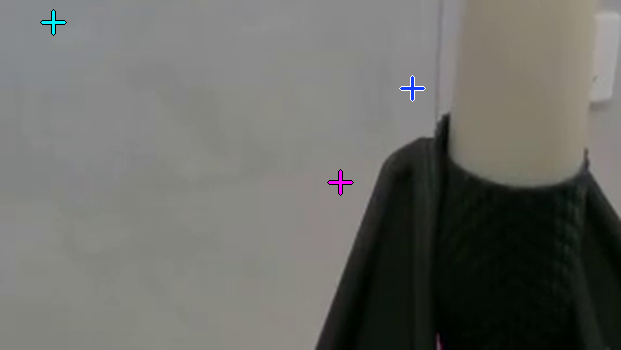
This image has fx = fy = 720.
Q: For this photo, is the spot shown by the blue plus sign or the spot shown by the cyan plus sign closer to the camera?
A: spot shown by the cyan plus sign
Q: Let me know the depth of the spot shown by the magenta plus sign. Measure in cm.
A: 59.9
